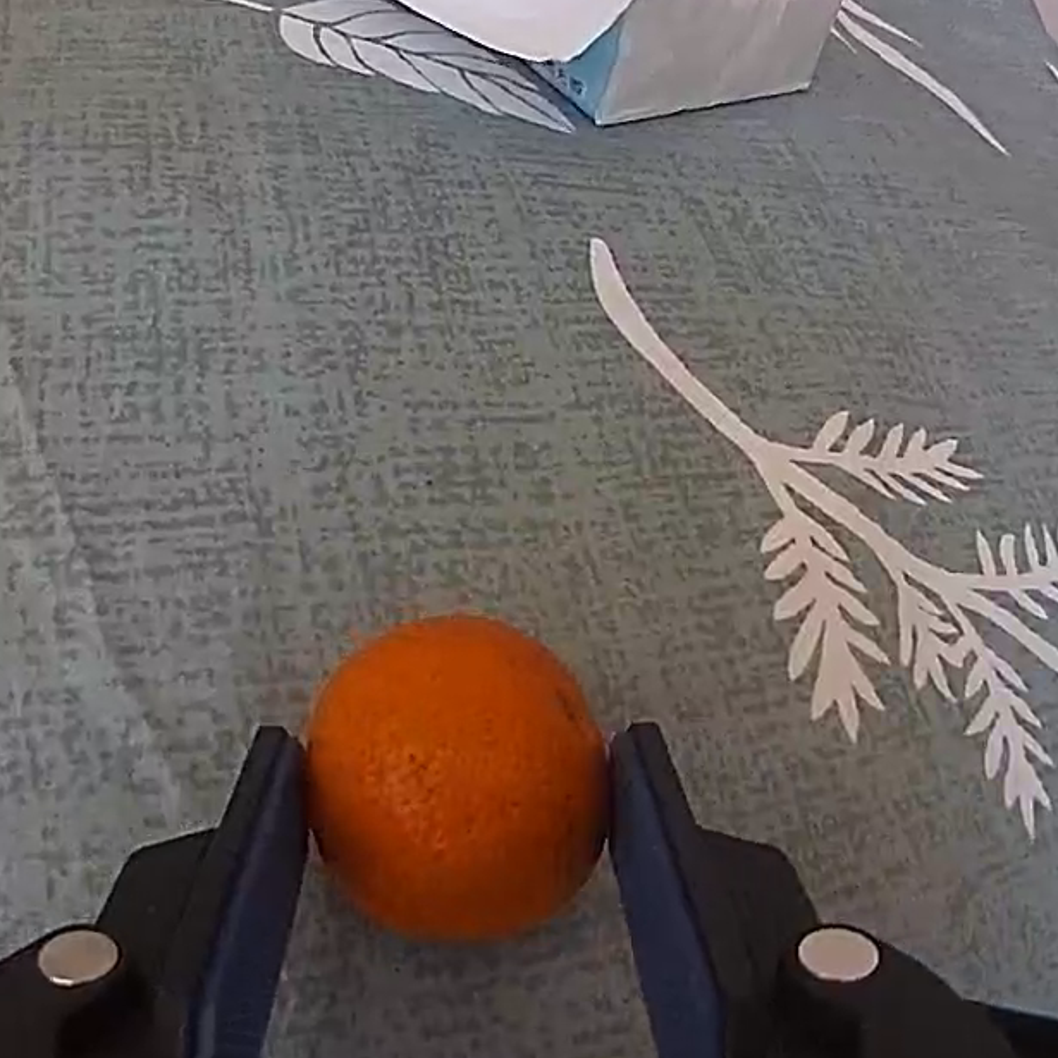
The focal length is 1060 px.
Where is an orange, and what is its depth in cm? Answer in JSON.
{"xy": [453, 750], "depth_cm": 10.9}
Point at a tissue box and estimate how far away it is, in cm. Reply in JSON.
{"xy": [730, 21], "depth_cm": 23.4}
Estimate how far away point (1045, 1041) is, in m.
0.07
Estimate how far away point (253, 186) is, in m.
0.20
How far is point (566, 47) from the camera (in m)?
0.20
